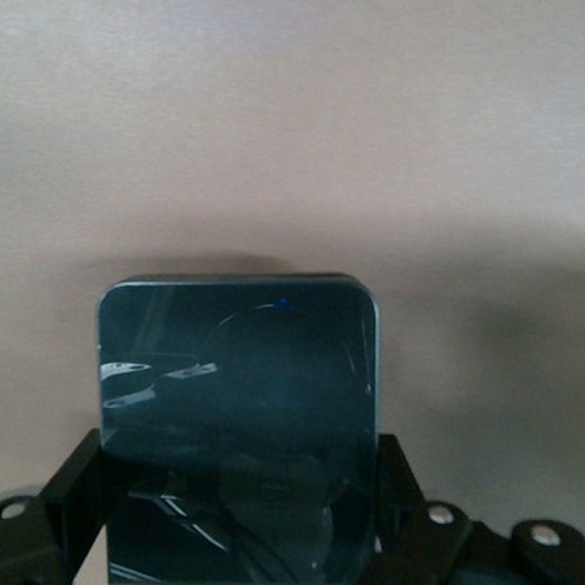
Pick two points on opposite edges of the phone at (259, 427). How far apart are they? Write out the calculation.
Real span ≈ 7.3 cm
Endpoints: (102, 429), (378, 427)
Span in pixels = √((378 - 102)² + (429 - 427)²) = 276 px
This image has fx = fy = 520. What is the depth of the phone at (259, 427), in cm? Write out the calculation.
Depth = focal length × real span / span in pixels = 520 × 7.3 / 276 = 13.8 cm
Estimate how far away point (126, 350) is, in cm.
13.8
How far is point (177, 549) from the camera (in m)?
0.139
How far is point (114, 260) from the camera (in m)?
0.167
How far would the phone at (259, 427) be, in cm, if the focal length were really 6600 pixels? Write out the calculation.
Depth = focal length × real span / span in pixels = 6600 × 7.3 / 276 = 174.6 cm
